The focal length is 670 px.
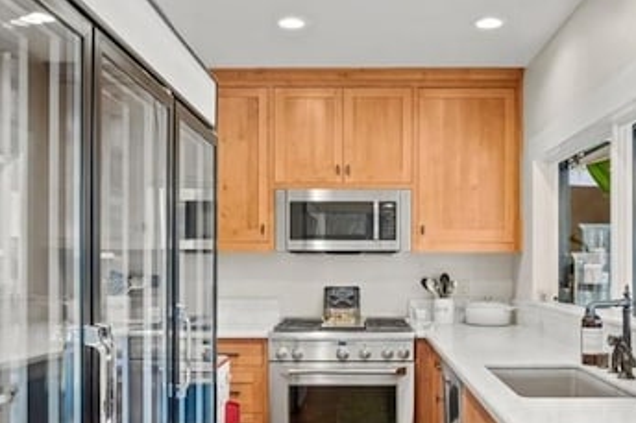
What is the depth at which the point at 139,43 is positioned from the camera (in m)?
1.78

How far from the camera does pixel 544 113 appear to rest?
12.9 ft

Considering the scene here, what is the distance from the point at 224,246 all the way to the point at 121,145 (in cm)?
270

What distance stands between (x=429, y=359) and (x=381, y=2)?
198 cm

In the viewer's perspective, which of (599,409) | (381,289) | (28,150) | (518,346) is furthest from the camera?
(381,289)

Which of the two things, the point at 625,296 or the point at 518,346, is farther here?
the point at 518,346

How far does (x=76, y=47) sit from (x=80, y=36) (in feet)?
0.08

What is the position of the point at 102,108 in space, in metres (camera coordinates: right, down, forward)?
(-0.49, -0.23, 1.58)

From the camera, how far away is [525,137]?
4.35 metres

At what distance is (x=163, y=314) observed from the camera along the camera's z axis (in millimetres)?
2063

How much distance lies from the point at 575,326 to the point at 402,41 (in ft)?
6.12

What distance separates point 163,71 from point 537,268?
2.89 m

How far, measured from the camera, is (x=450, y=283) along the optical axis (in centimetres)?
467

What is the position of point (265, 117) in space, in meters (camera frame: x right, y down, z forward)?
(-0.35, -0.62, 4.58)

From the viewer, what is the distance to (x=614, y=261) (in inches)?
116

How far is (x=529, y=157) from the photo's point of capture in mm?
4239

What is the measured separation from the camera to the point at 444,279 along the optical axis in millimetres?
4669

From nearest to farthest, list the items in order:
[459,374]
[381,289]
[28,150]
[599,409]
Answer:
[28,150] < [599,409] < [459,374] < [381,289]

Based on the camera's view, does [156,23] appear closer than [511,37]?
Yes

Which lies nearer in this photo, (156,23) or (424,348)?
(156,23)

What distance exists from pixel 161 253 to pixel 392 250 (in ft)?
8.39

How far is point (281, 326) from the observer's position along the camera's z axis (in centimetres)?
435

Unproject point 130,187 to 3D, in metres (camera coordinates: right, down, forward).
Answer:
(-0.51, -0.06, 1.87)
